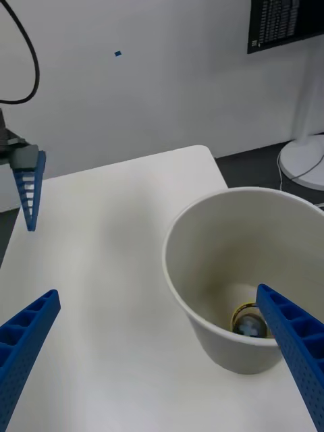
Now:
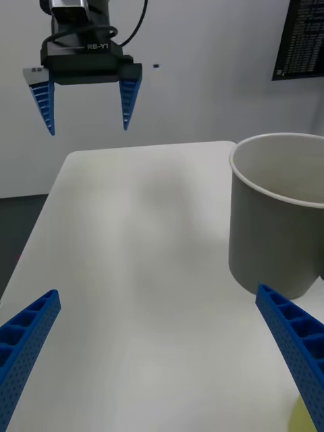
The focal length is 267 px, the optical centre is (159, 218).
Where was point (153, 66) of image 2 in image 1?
[115, 54]
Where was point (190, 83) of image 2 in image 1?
[160, 66]
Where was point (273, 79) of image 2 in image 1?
[248, 52]
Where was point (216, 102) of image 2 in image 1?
[192, 82]
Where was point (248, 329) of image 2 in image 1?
[214, 419]
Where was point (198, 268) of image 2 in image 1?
[161, 337]
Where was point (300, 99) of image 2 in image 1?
[286, 63]
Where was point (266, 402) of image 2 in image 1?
out of view
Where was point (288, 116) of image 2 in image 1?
[274, 83]
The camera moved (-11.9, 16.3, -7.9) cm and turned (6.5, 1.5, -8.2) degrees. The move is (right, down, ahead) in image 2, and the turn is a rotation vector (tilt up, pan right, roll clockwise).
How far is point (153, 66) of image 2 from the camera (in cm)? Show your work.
Same point in image 1: (115, 54)
Lens distortion: small
Corrected for the turn = (115, 54) rotated by (-6.5, -1.5, 8.2) degrees = (131, 88)
Shift in x = 131 − 153 = -22 px
Pixels from centre = 131 − 159 = -28 px
Depth = (focal length × move right − pixels from centre × move ahead) ÷ shift = (267 × (-11.9) − (-28) × (-7.9)) ÷ (-22) = (-3177.3 − 221.2) ÷ (-22) = -3398.5 ÷ (-22) = 154.5 cm
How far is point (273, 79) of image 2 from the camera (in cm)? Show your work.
Same point in image 1: (248, 52)
Lens distortion: small
Corrected for the turn = (248, 52) rotated by (-6.5, -1.5, 8.2) degrees = (255, 105)
Shift in y = 105 − 79 = 26 px
Pixels from centre = 105 − 218 = -113 px
Depth = (focal length × move down − pixels from centre × move ahead) ÷ shift = (267 × 16.3 − (-113) × (-7.9)) ÷ 26 = (4352.1 − 892.7) ÷ 26 = 3459.4 ÷ 26 = 133.1 cm
